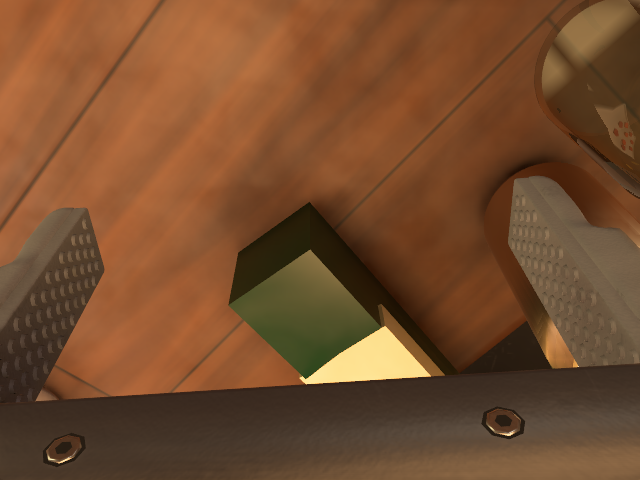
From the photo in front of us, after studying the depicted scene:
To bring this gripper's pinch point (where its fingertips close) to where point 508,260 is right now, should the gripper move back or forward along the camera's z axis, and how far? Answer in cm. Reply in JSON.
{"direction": "forward", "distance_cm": 10.3}

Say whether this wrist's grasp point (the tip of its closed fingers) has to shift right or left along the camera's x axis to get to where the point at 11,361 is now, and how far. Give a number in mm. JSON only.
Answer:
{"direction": "left", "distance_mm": 54}

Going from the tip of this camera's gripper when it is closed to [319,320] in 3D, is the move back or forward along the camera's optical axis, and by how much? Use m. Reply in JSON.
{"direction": "forward", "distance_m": 0.124}

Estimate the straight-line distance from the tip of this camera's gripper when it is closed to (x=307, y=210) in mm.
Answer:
140

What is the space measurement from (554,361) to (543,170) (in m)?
0.098

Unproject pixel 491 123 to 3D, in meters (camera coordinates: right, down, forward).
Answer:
(0.082, -0.056, 0.292)

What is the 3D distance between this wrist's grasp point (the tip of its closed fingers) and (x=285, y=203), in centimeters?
14.8

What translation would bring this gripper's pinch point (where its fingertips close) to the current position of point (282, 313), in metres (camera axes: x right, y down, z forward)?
(-0.013, 0.038, 0.121)

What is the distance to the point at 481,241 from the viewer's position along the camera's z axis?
1.063 ft

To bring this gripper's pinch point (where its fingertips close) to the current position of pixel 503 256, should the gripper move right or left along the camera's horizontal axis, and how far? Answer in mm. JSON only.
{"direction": "right", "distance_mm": 87}

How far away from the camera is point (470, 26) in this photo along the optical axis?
27.0cm

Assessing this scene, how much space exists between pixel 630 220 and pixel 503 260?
0.179 ft

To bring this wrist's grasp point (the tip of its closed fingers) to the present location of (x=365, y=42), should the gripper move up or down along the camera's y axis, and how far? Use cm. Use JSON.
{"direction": "up", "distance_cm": 8.4}

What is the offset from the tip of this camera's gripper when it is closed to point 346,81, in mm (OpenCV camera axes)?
(17, -69, 117)

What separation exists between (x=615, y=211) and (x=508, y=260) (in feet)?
0.153

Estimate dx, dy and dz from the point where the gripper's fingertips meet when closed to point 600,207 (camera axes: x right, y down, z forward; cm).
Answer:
(11.8, -0.9, 8.4)

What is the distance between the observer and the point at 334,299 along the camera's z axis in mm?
282

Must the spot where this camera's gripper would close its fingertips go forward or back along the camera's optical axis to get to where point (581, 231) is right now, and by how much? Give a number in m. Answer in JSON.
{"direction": "back", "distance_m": 0.034}

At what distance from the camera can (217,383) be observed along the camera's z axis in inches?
14.52

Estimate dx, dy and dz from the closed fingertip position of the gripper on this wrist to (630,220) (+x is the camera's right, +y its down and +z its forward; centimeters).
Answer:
(12.7, -0.4, 7.7)
